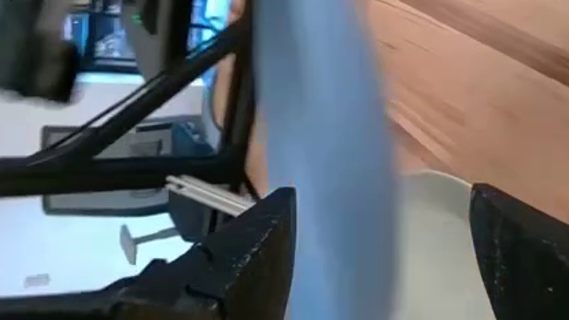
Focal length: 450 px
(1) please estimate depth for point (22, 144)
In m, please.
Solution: ~3.10 m
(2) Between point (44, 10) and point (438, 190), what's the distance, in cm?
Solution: ~21 cm
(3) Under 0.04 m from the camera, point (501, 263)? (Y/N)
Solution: N
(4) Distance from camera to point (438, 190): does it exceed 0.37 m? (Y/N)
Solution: N
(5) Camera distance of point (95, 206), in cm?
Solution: ~236 cm
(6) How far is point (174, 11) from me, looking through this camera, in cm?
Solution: ~84 cm
